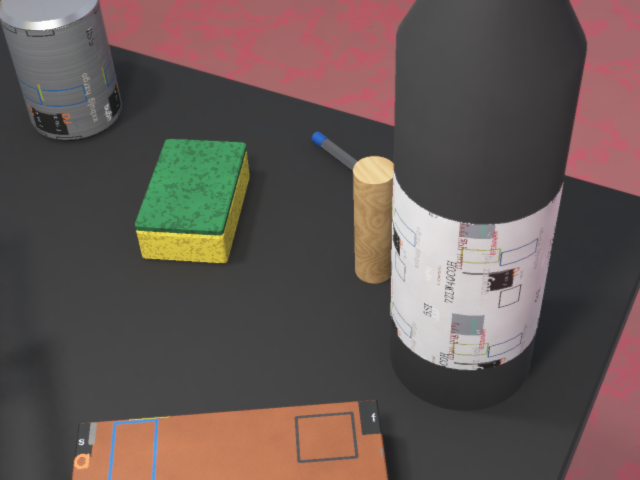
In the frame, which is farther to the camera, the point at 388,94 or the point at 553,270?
the point at 388,94

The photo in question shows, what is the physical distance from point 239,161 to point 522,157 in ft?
0.98

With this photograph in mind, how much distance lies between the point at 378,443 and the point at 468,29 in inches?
9.22

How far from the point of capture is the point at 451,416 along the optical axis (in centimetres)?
59.1

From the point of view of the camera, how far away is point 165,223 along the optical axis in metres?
0.67

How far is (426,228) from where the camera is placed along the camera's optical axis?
502 mm

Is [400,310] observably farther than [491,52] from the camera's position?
Yes

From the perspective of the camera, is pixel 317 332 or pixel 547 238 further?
pixel 317 332

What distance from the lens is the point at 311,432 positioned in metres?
0.55

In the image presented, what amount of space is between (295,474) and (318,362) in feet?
0.35

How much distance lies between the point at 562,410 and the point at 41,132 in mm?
458

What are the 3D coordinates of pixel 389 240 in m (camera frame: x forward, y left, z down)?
(0.647, -0.045, 0.000)

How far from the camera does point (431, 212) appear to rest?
492mm

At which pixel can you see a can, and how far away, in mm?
(63, 65), 738 mm

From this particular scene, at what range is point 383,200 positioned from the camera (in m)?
0.62

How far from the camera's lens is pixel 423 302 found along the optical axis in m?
0.54

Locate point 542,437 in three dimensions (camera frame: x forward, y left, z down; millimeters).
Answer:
(579, -130, 115)

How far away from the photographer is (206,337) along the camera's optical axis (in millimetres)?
642
